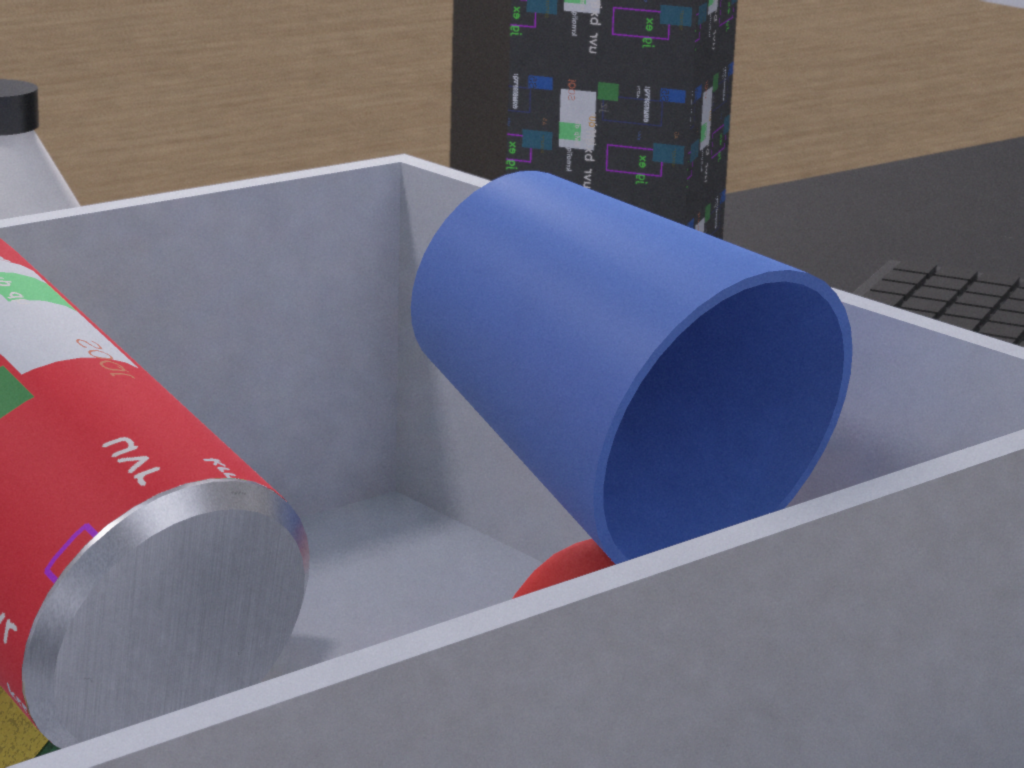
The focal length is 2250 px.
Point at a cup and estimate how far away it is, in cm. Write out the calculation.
Pixel: (586, 329)
Edge pixels: (411, 303), (818, 459)
Size in the image = sqrt((818 - 411)^2 + (459 - 303)^2) = 436 px
Physical size: about 11.1 cm
Depth = focal length * physical size / size in the image = 2250 * 11.1 / 436 = 57.3 cm
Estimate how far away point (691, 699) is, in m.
0.448
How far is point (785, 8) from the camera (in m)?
5.650
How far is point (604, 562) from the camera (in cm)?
56.1
